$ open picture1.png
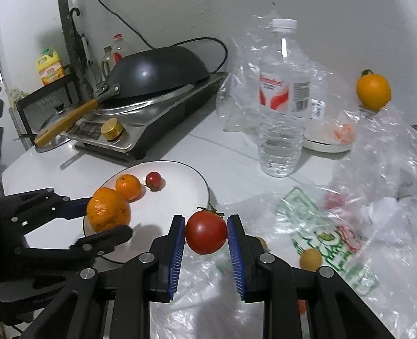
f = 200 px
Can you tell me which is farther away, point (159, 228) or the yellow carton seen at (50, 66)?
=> the yellow carton seen at (50, 66)
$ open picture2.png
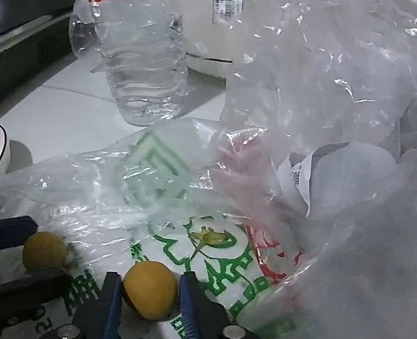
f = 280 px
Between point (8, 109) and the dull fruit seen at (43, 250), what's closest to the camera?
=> the dull fruit seen at (43, 250)
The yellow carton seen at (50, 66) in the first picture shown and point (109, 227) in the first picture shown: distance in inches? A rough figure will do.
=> 43 inches
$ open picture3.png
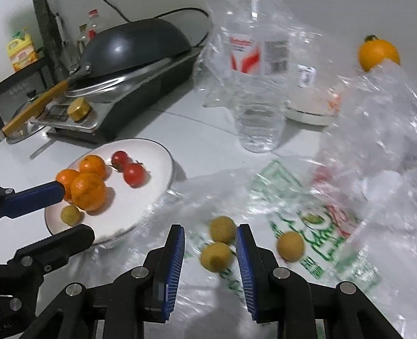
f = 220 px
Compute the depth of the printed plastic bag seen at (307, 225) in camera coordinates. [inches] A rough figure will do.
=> 8 inches
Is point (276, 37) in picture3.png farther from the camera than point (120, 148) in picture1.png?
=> no
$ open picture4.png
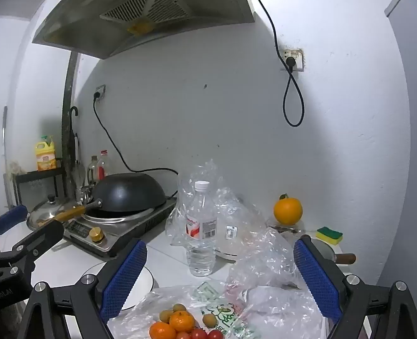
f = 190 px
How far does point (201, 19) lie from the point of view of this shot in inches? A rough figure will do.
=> 26 inches
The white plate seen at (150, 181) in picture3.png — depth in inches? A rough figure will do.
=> 11 inches
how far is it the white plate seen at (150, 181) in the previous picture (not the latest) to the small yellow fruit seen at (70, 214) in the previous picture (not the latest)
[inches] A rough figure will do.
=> 4 inches
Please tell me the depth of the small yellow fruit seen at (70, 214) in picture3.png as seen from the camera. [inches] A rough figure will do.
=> 9 inches
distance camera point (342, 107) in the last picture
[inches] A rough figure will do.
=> 21 inches
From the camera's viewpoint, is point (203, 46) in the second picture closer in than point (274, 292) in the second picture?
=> no
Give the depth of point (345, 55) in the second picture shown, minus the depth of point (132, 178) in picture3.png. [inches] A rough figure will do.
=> -6 inches
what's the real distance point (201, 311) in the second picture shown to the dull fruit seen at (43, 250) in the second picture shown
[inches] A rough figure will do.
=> 3 inches
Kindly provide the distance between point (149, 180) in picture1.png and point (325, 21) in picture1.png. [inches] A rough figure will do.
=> 22 inches
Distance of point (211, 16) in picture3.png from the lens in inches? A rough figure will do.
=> 11 inches
